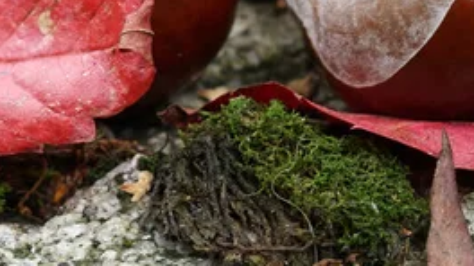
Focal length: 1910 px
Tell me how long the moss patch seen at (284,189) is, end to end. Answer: 2.5 centimeters, roughly.
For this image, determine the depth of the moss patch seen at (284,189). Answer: About 18.2 centimeters.
